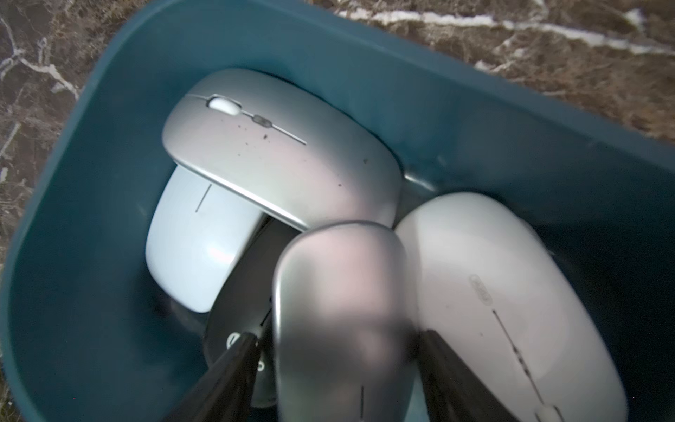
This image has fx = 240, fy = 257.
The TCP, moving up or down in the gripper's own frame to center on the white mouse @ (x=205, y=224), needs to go 0.028 metres up.
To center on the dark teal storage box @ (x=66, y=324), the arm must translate left.
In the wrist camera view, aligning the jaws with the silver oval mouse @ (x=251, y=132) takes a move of 0.035 metres left and 0.071 metres up.
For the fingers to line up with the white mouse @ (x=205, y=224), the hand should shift 0.067 metres left.
